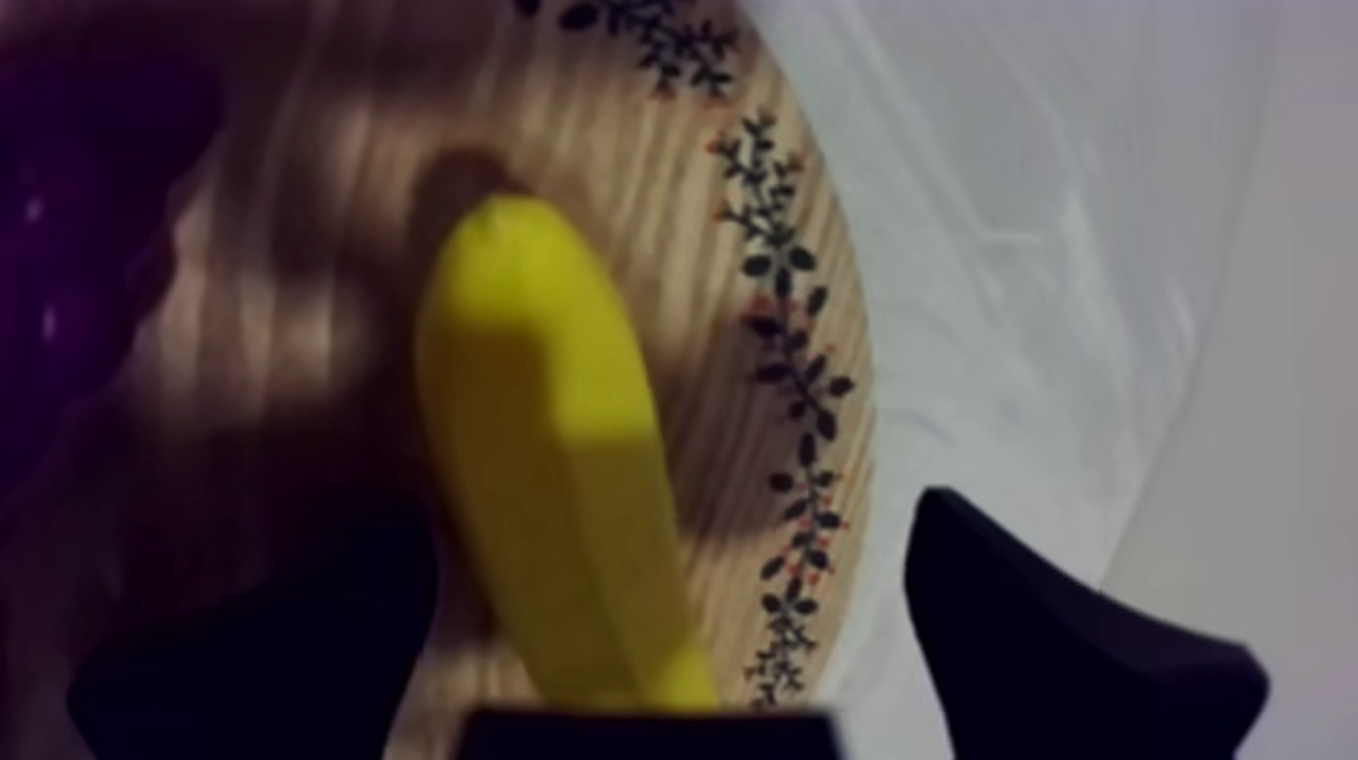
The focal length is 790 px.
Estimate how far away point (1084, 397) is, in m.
0.28
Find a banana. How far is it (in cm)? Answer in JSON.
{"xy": [552, 476], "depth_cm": 10.6}
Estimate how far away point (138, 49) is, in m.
0.09
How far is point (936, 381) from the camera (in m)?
0.22
